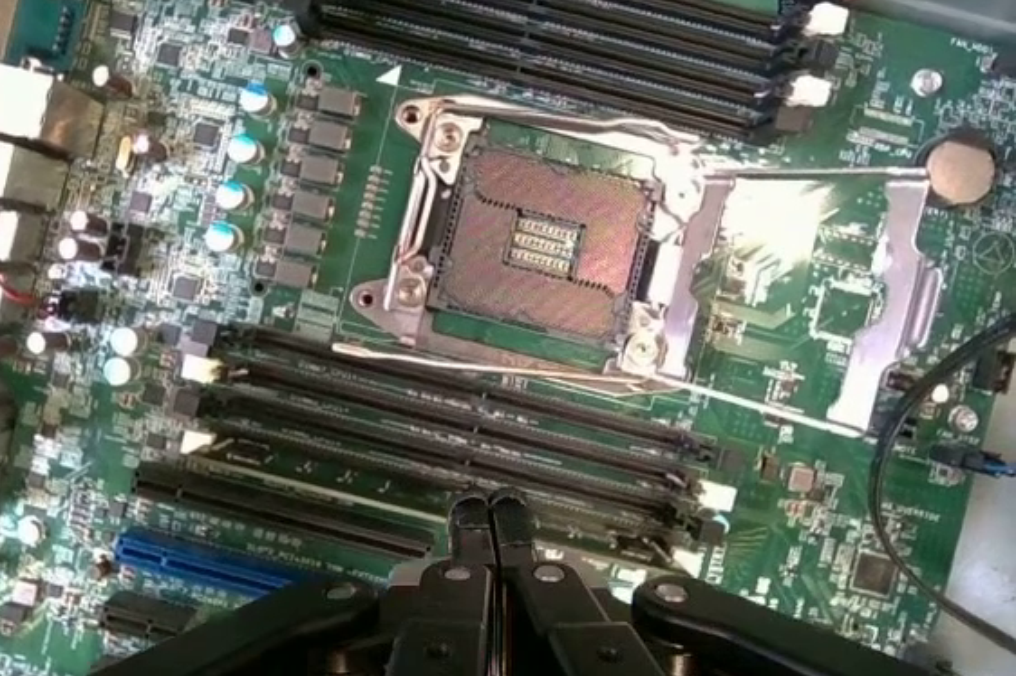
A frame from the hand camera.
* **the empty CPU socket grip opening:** 2.3 inches
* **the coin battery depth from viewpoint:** 8.0 inches
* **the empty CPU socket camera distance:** 8.3 inches
